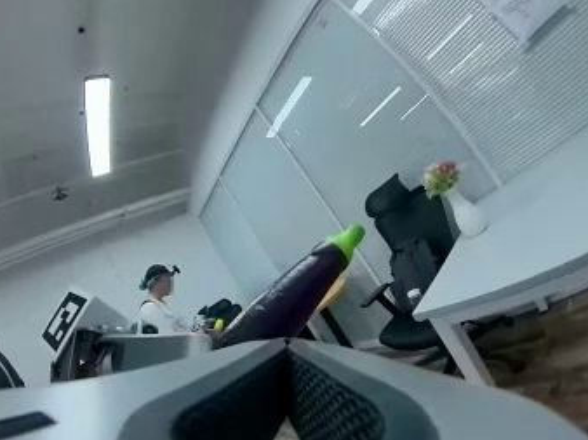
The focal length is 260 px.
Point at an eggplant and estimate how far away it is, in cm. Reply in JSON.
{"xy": [296, 279], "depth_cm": 17.5}
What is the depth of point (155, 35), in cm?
220.1
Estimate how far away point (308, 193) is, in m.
2.153
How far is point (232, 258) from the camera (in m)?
3.458
